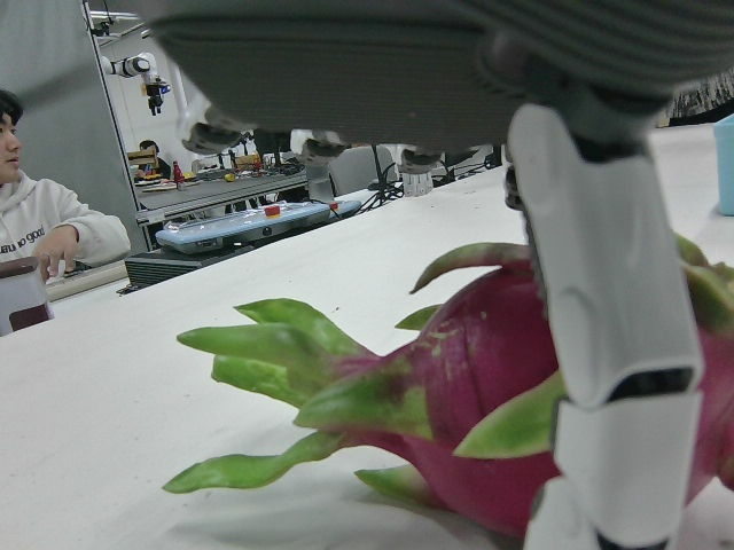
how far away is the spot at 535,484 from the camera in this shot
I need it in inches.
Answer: 6.3 in
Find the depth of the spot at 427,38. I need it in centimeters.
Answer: 7.6 cm
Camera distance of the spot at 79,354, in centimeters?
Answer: 46.6 cm
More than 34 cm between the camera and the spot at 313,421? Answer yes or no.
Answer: no
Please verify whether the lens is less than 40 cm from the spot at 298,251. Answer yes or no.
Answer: no
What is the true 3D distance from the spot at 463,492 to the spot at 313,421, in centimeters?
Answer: 5.6 cm
